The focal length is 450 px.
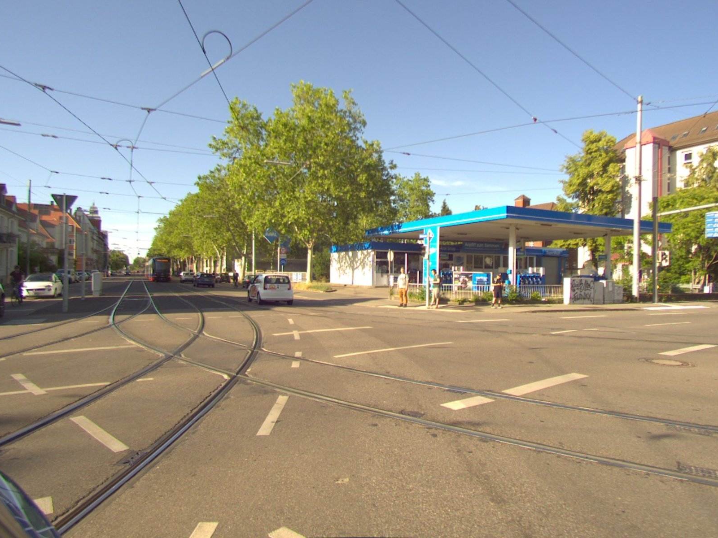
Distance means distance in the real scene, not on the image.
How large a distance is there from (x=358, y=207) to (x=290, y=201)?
18.6ft

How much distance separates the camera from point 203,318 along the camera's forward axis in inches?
550

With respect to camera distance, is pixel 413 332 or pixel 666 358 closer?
pixel 666 358

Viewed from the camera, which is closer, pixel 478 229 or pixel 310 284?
pixel 478 229

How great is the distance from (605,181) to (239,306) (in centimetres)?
5242

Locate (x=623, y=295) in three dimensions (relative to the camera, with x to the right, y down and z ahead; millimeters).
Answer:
(15459, 1485, 25915)

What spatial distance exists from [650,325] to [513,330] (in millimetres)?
5102

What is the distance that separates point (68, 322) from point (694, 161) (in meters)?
65.3

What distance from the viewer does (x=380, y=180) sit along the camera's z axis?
3830 centimetres

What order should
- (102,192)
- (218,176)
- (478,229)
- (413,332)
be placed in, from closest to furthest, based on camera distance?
(413,332)
(102,192)
(478,229)
(218,176)

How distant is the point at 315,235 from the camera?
3751cm

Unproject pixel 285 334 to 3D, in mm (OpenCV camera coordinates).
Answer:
(-1677, 1452, 10223)

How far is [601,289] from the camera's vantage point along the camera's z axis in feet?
81.9

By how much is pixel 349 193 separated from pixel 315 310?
17.7m

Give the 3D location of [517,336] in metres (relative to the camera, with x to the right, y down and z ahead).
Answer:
(3.69, 1.53, 10.36)

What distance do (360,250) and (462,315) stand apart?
1032 inches

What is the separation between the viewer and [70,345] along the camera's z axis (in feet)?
27.9

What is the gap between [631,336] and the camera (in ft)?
35.6

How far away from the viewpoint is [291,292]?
20.4 meters

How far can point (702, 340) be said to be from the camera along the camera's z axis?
1010 centimetres

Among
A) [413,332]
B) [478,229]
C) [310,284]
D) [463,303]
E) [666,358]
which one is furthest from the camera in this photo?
[310,284]

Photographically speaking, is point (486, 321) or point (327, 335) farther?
point (486, 321)

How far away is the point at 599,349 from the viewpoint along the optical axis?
828 cm
